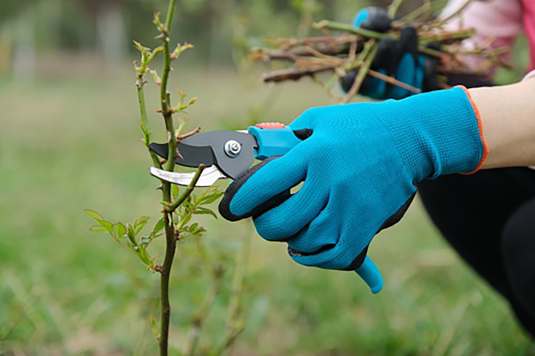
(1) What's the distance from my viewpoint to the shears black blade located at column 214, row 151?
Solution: 0.627 m
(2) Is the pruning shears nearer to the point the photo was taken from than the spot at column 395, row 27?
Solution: Yes
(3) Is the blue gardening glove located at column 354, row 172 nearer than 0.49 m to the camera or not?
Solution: No
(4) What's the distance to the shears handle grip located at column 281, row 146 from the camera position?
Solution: 0.644 m
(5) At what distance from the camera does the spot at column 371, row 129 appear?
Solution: 0.642 m
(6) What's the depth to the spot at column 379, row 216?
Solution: 0.643 m
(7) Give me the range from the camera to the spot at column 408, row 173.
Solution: 0.650 m
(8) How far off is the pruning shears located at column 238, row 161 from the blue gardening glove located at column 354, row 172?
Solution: 0.080 m
